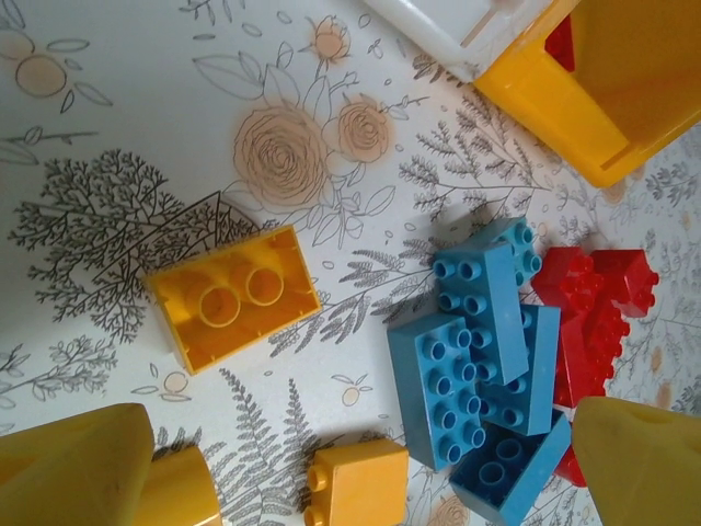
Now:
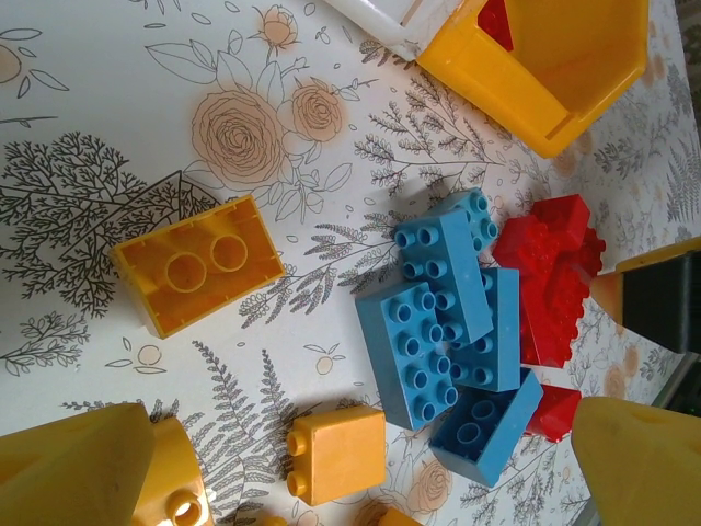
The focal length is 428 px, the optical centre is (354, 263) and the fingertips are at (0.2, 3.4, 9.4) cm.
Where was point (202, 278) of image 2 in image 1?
[236, 312]
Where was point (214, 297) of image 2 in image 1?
[245, 330]
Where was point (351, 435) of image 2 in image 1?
[373, 473]
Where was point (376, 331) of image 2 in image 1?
[406, 364]
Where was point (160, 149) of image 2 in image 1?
[200, 168]
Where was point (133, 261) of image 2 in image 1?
[166, 292]
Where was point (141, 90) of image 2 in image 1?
[186, 105]
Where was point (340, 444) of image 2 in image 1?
[361, 482]
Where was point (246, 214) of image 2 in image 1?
[286, 245]
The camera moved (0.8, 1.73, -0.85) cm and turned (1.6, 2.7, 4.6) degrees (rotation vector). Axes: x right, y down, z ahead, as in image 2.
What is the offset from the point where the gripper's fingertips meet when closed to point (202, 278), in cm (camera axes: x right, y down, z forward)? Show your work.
In image 1: (236, 312)
Lens distortion: small
Without the rotation = (236, 312) rotated by (-1.6, -2.7, -4.6) degrees = (218, 335)
Disparity in y = 335 - 278 = 57 px
Pixels from centre = 335 - 263 = 72 px
Depth = (focal length × move down - pixels from centre × move ahead) / disparity = (428 × 1.73 - 72 × (-0.85)) / 57 = (740.44 - (-61.2)) / 57 = 801.64 / 57 = 14.1 cm
Right of the camera = (x - centre x) × depth / focal length = (202 - 354) × 14.1 / 428 = -5.0 cm
Down from the camera = (y - centre y) × depth / focal length = (278 - 263) × 14.1 / 428 = 0.5 cm
Offset = (right, down, depth) - fingertips = (-5.0, 0.5, 14.1) - (0.2, 3.4, 9.4) = (-5.2, -2.9, 4.7) cm
Between the fingers? no
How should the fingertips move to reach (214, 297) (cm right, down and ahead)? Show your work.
In image 1: (245, 330)
Lens distortion: small
Without the rotation = (245, 330) rotated by (-1.6, -2.7, -4.6) degrees = (229, 353)
Disparity in y = 353 - 297 = 56 px
Pixels from centre = 353 - 263 = 90 px
Depth = (focal length × move down - pixels from centre × move ahead) / disparity = (428 × 1.73 - 90 × (-0.85)) / 56 = (740.44 - (-76.5)) / 56 = 816.94 / 56 = 14.6 cm
Right of the camera = (x - centre x) × depth / focal length = (214 - 354) × 14.6 / 428 = -4.8 cm
Down from the camera = (y - centre y) × depth / focal length = (297 - 263) × 14.6 / 428 = 1.2 cm
Offset = (right, down, depth) - fingertips = (-4.8, 1.2, 14.6) - (0.2, 3.4, 9.4) = (-5.0, -2.2, 5.2) cm
Between the fingers? no
